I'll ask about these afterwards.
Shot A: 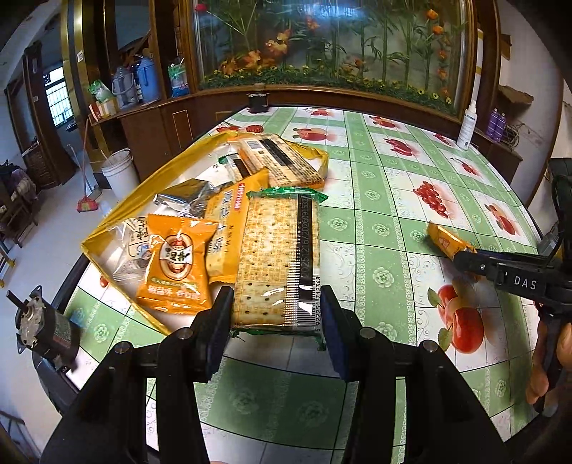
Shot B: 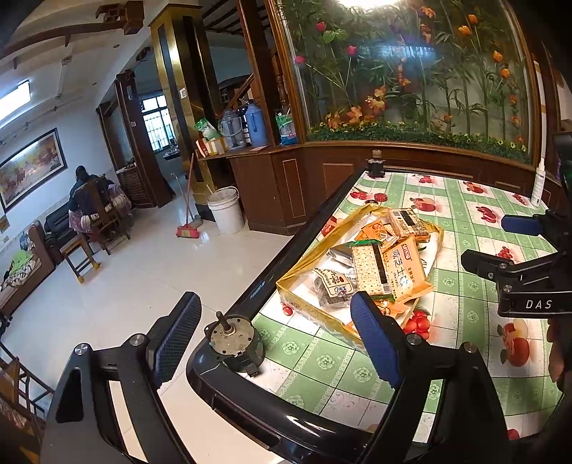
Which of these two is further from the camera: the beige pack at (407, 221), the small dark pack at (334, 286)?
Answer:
I think the beige pack.
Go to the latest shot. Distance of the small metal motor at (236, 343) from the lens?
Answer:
The small metal motor at (236, 343) sits about 231 millimetres away.
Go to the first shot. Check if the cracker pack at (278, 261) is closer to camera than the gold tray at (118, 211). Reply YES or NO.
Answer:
YES.
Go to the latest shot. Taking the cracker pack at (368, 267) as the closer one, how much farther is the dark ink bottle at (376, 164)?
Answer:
Approximately 382 millimetres.
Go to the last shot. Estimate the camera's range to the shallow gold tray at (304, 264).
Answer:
About 352 millimetres.
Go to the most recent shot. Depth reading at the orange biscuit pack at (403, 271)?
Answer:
Somewhere near 270 millimetres.
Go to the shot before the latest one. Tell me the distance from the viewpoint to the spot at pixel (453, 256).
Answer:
Depth: 166 millimetres.
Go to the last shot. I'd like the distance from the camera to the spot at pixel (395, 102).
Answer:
Maybe 1049 millimetres.
